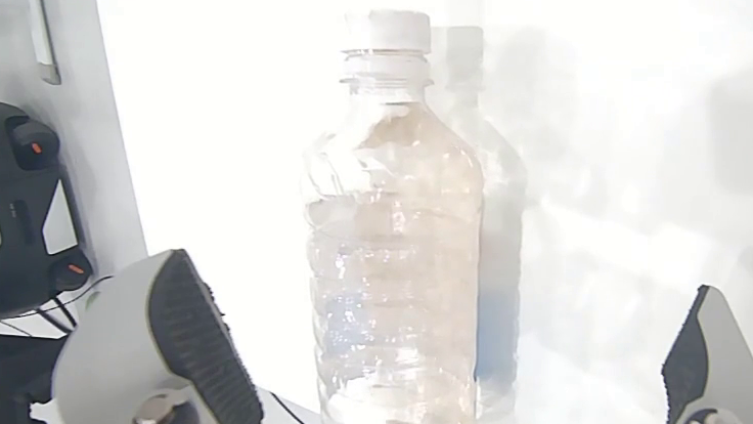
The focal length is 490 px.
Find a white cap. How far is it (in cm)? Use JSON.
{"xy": [379, 30], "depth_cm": 14.5}
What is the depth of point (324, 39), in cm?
20.8
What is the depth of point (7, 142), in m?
1.390
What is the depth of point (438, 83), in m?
0.188
